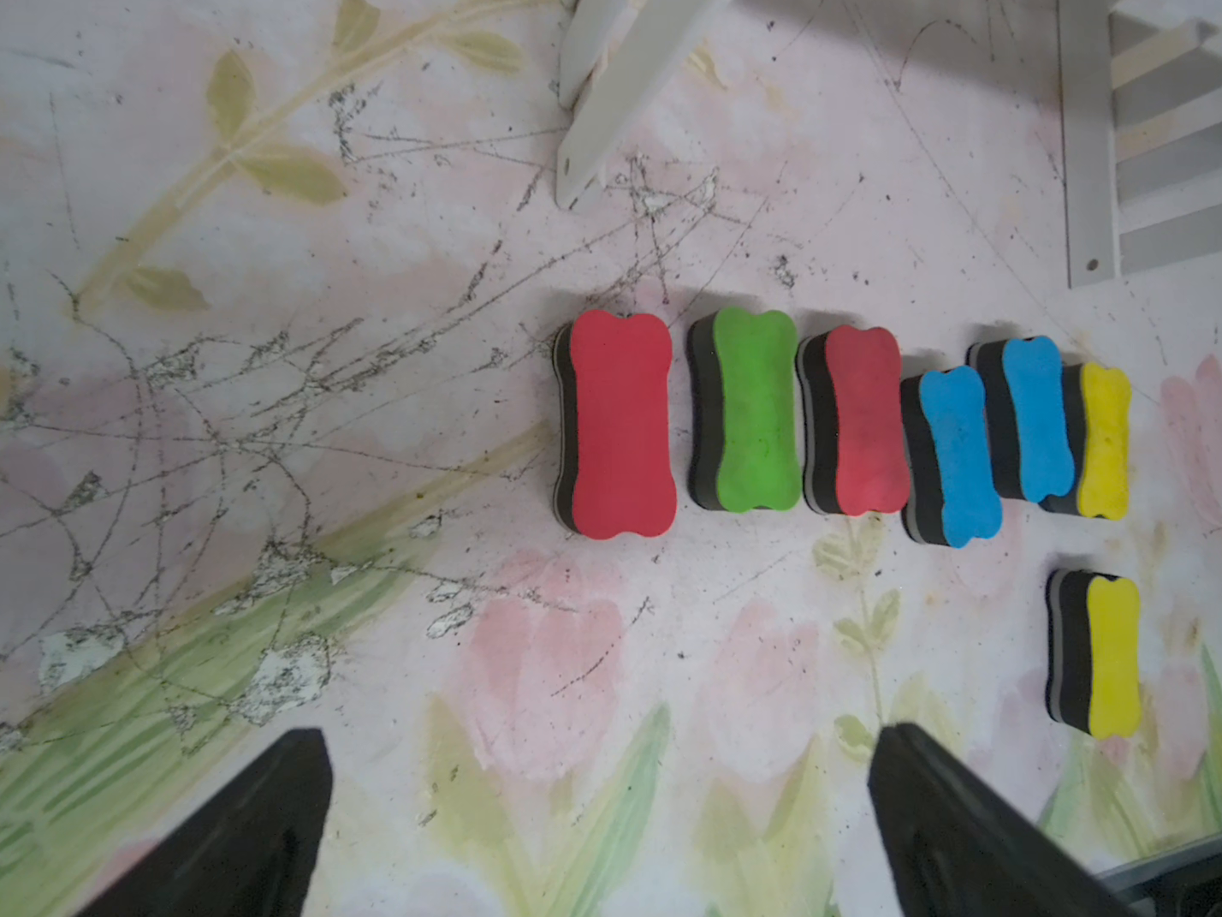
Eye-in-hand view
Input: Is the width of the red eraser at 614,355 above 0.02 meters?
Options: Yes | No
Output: Yes
